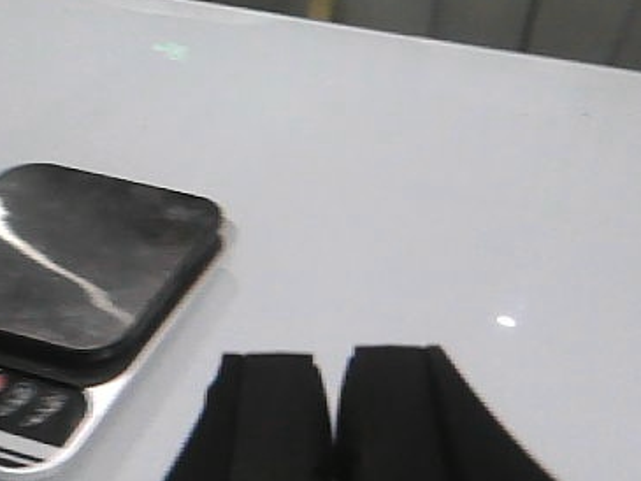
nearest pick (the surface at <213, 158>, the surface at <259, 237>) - The surface at <259, 237>
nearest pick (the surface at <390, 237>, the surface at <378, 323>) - The surface at <378, 323>
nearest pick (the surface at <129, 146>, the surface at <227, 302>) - The surface at <227, 302>
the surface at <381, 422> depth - 10.5 cm
